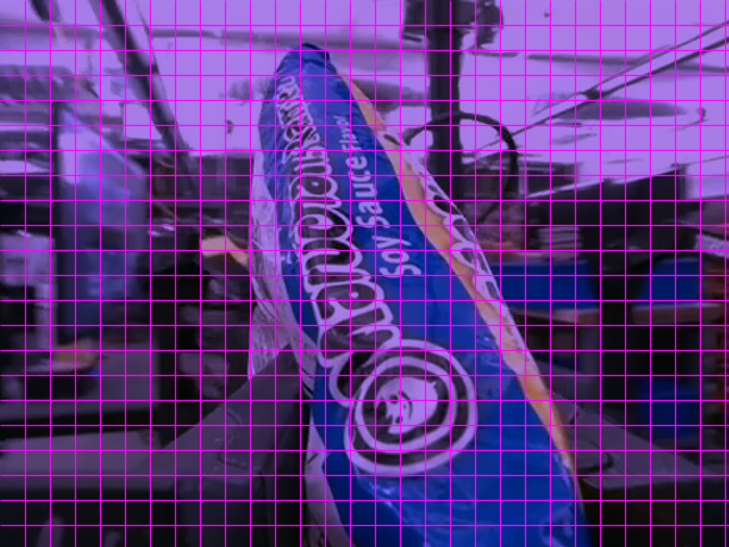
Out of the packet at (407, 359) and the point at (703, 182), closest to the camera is the packet at (407, 359).
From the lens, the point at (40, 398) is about 0.97 meters away.
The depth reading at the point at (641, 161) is 4.91 meters.
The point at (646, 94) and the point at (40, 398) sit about 4.80 meters from each other.
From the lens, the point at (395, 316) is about 0.07 meters away.
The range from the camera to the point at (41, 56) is 3.92 meters.
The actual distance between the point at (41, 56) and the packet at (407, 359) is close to 4.88 meters.
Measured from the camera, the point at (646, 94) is 4.41 meters away.
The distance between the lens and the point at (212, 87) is 4.16 meters.
